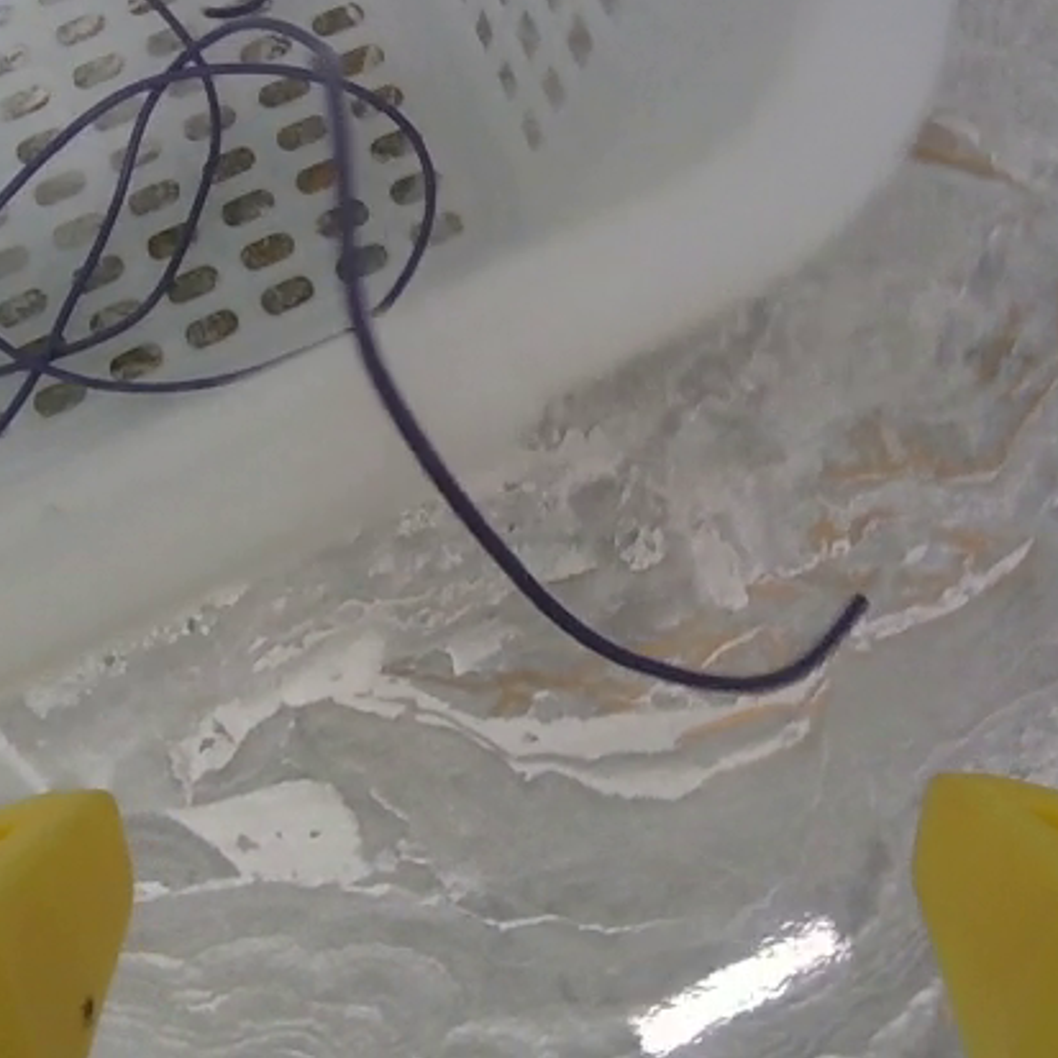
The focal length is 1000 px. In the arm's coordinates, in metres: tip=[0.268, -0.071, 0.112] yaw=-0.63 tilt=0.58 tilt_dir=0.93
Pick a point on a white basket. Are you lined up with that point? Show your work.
White basket: at (657, 47)
Going straight down, the gripper lands at: (518, 709)
Error right in the picture ~ 0.020 m
Error up in the picture ~ 0.094 m
Picture right, in the arm's axes = (cos(yaw), sin(yaw)) = (cos(-0.63), sin(-0.63)) = (0.808, -0.589)
Picture up, in the arm's axes = (-sin(yaw), cos(yaw)) = (0.589, 0.808)
Move = error right * picture right + error up * picture up = 0.020 * (0.808, -0.589) + 0.094 * (0.589, 0.808) = (0.072, 0.064) m
Goal = tip + move = (0.268, -0.071) + (0.072, 0.064) = (0.340, -0.007) m
Distance to move = sqrt(0.072**2 + 0.064**2) = 0.096 m
Lined up (within 0.02 m)? 0.096 >= 0.02, so no
